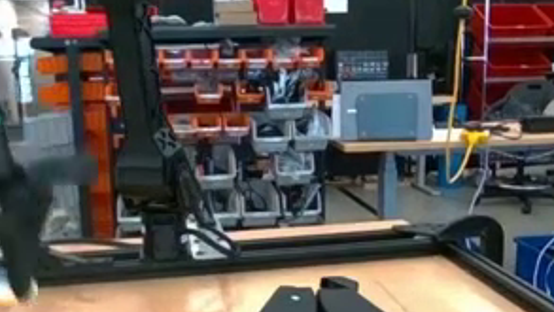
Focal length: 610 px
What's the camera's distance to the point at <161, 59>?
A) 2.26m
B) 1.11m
A) 2.26m
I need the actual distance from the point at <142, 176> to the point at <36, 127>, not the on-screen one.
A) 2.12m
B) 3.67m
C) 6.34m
A) 2.12m
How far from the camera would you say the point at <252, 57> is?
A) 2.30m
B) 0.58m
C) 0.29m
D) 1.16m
A) 2.30m
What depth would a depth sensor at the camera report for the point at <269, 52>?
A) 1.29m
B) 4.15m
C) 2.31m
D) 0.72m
C) 2.31m
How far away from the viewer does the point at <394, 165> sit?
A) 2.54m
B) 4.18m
A) 2.54m
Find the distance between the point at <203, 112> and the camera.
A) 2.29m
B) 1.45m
A) 2.29m
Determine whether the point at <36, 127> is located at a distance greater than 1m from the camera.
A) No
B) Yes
B) Yes
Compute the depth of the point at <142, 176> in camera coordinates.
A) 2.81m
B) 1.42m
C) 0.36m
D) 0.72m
D) 0.72m
